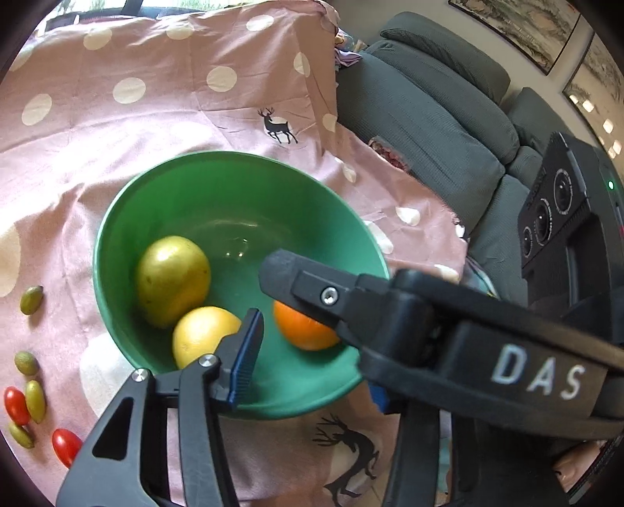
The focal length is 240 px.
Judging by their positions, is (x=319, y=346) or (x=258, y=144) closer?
(x=319, y=346)

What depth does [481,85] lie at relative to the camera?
54.8 centimetres

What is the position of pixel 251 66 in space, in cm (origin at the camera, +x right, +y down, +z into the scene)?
(-13.4, -41.6, 39.3)

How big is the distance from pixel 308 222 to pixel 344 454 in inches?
8.14

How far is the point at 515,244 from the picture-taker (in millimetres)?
529

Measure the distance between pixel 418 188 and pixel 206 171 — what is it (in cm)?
51.5

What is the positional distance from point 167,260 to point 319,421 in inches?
6.16

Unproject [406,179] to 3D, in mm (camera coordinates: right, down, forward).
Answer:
(229, -185, 530)

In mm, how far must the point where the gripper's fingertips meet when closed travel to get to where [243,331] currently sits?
45

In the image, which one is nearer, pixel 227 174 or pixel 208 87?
pixel 227 174

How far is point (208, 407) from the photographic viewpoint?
0.191ft

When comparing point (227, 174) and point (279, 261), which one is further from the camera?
point (227, 174)

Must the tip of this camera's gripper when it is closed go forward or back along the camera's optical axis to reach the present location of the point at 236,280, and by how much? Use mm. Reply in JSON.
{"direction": "forward", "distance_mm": 72}

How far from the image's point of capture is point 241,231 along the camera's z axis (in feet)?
0.746

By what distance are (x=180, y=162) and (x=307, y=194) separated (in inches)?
4.69

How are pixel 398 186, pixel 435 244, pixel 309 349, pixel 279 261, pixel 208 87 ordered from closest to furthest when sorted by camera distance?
pixel 279 261 < pixel 309 349 < pixel 208 87 < pixel 435 244 < pixel 398 186

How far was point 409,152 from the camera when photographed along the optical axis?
559 mm

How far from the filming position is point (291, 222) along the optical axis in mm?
238

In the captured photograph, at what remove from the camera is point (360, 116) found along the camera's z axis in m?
0.576

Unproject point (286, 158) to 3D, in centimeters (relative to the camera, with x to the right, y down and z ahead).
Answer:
(-4.8, -17.4, 40.4)

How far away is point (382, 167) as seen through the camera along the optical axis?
53.4 cm

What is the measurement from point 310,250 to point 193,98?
395 mm

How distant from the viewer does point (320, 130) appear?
0.523 metres

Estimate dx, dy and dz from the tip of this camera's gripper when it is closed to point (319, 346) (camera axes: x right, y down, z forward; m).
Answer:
(0.005, 0.027, 0.024)

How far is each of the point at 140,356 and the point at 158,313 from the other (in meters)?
0.045

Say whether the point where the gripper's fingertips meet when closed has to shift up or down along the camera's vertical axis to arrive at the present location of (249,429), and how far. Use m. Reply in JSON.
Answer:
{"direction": "down", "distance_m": 0.077}

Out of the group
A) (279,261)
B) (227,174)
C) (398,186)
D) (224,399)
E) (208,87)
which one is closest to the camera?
(224,399)
